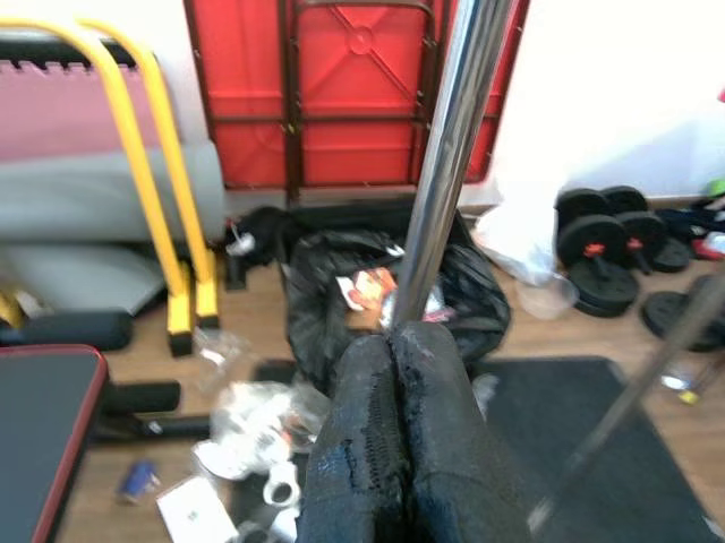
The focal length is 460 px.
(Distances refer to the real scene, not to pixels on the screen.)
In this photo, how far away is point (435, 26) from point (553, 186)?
1.942ft

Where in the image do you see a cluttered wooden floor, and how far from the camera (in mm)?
[245,341], 1192 mm

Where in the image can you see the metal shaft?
[446,157]

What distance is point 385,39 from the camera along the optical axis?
119.8 cm

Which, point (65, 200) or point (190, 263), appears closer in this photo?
point (65, 200)

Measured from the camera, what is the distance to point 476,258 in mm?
1123

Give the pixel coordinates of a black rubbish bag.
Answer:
(390, 289)

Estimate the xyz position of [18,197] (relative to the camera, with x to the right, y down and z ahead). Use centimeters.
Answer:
(-79.2, -15.9, 99.5)

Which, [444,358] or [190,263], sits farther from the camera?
[190,263]

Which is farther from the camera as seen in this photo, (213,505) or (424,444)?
(213,505)

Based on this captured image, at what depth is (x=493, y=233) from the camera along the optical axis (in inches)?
58.06

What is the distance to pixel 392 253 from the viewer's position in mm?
1186

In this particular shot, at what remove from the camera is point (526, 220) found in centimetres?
143.7

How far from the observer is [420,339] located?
8.8 cm

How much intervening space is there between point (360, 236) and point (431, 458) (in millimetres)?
1105

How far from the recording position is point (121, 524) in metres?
0.846

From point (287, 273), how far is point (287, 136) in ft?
1.497

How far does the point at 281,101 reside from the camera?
1223 millimetres

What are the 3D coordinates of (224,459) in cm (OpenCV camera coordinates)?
(-30.0, 38.1, 90.3)

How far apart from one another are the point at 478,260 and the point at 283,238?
479mm
